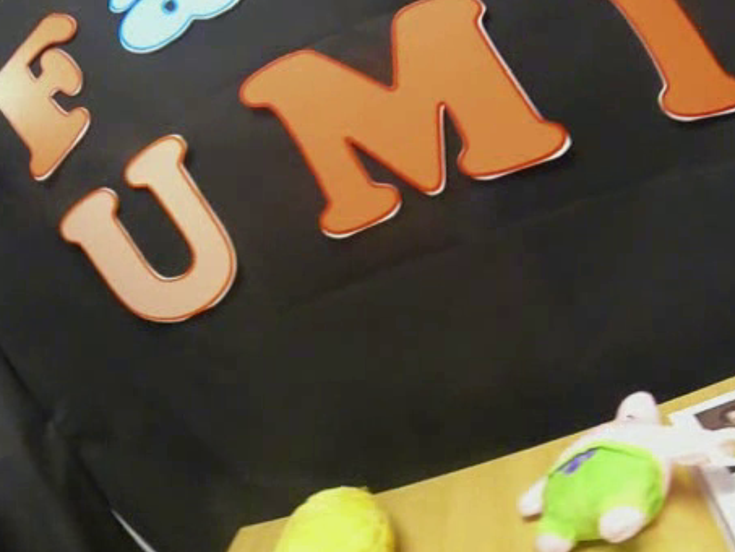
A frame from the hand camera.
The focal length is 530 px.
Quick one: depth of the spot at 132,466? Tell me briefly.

Measured from the camera, the spot at 132,466 is 92.8cm away.

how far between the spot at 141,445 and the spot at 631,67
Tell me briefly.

Straight-line distance, the spot at 141,445 to the spot at 631,67: 111.1cm.

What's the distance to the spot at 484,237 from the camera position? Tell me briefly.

The depth of the spot at 484,237 is 71.8cm.

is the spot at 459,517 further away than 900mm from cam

No

